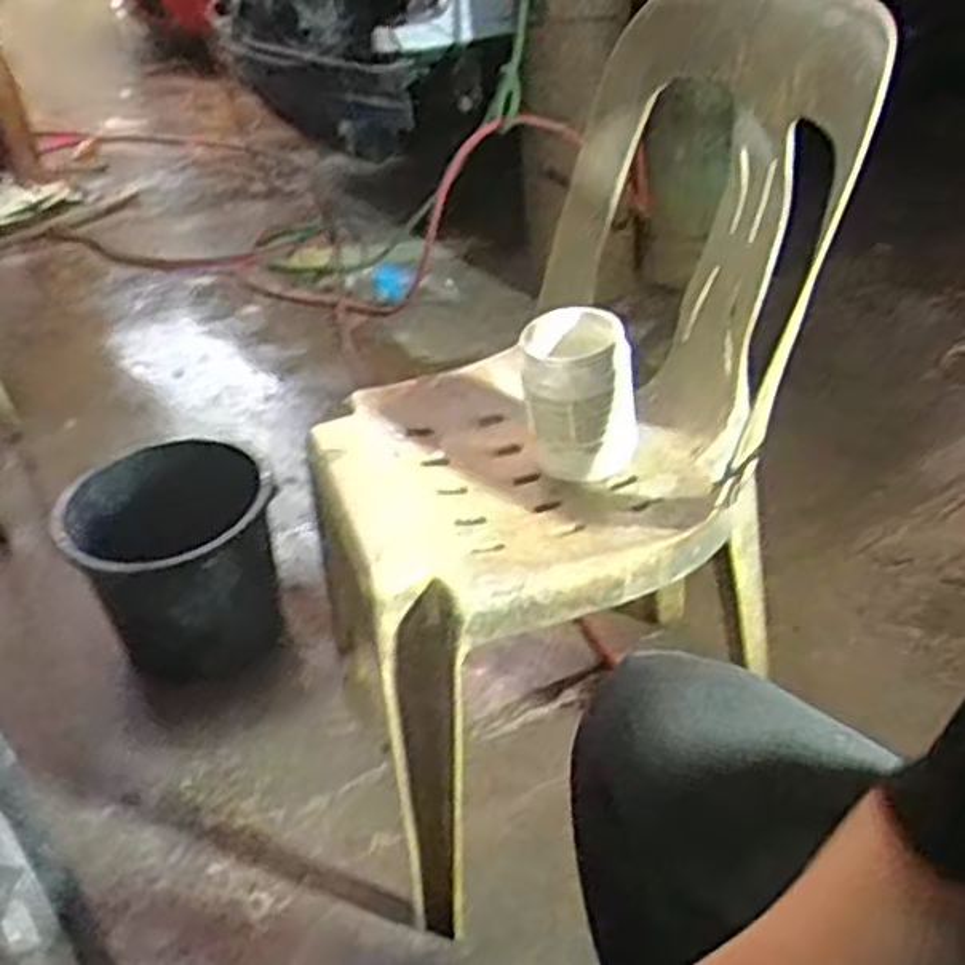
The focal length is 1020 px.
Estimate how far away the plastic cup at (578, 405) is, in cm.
94.9
